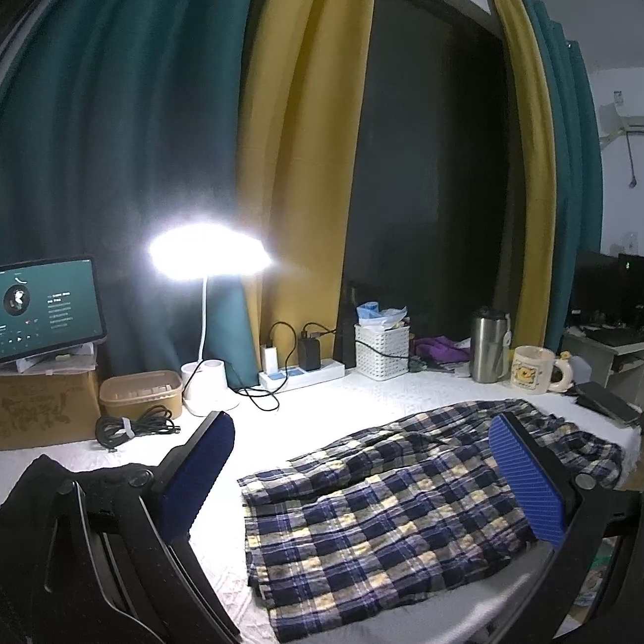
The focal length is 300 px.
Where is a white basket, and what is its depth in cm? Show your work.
Position in the image: (393, 343)
Edges: (356, 352), (408, 353)
Apparent size = √((408 − 356)² + (353 − 352)²) = 52 px
Physical size ≈ 11.9 cm
Depth = focal length × physical size / apparent size = 300 × 11.9 / 52 = 68.7 cm
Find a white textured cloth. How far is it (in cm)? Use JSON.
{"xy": [319, 414], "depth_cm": 51.5}
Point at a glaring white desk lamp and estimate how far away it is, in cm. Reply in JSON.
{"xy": [192, 251], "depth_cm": 36.7}
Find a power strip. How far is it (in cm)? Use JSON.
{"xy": [333, 370], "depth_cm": 66.9}
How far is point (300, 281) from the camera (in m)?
0.62
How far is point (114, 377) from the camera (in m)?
0.45
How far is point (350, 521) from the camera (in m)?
0.25
